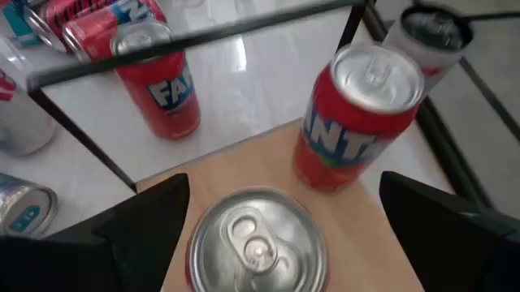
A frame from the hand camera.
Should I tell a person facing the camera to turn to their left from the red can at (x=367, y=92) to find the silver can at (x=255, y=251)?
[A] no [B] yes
[A]
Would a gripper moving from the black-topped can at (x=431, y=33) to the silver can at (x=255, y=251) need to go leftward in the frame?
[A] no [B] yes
[B]
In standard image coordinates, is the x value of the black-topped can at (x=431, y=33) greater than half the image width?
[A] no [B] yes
[B]
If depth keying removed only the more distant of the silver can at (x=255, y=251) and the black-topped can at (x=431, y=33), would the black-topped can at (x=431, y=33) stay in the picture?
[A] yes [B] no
[B]
